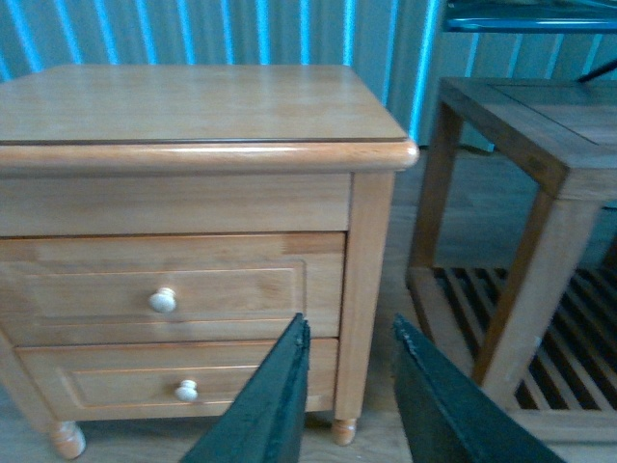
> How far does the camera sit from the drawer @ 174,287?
0.395 m from the camera.
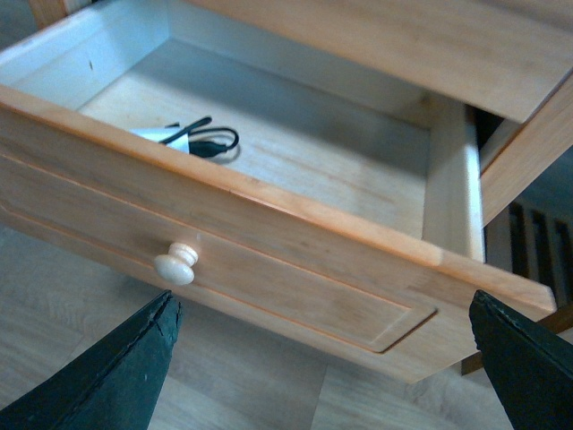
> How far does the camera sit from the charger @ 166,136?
0.299 m from the camera.
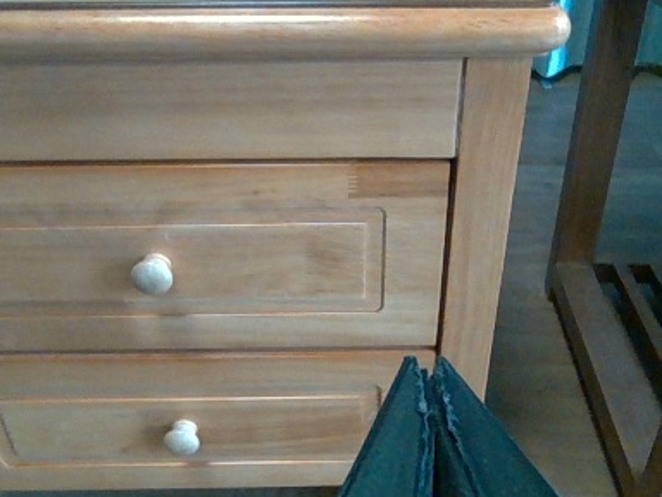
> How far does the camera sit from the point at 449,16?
0.348 m from the camera.
